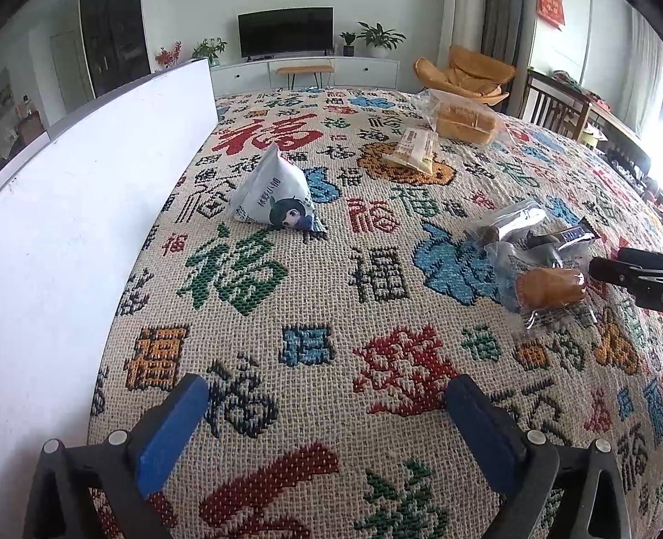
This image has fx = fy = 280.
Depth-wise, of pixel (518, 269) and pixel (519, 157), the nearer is pixel (518, 269).
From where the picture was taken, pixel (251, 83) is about 2117 millimeters away.
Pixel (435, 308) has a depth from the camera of 134 millimeters.
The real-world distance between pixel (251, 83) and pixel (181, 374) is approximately 2766 millimeters.
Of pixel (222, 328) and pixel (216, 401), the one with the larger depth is pixel (222, 328).
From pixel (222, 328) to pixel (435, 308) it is 105 millimeters.
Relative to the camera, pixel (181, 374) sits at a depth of 107 millimeters.
